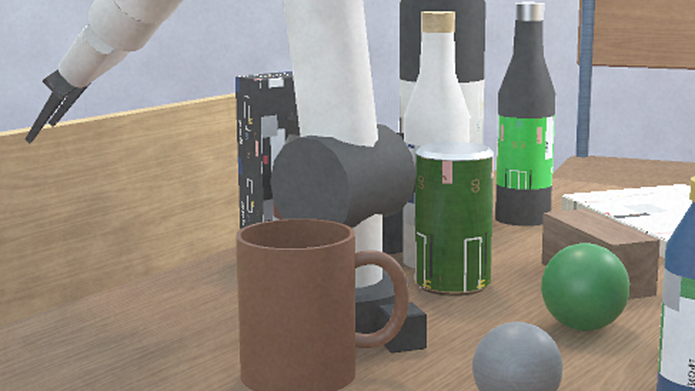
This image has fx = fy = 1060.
From where the picture was taken, the mug at pixel (304, 306) is about 67.8 centimeters away.
Along the camera's viewing axis, the bottle at pixel (525, 126) is 109.0 centimeters out.
The depth of the cube at pixel (410, 331) is 76.6 centimeters.
When the point at (348, 153) and the point at (638, 37) are compared by camera distance, the farther is the point at (638, 37).
The point at (270, 163) appears at a camera distance of 96.4 centimeters.
The nearer to the camera, of the point at (94, 47) and the point at (317, 270), is the point at (317, 270).
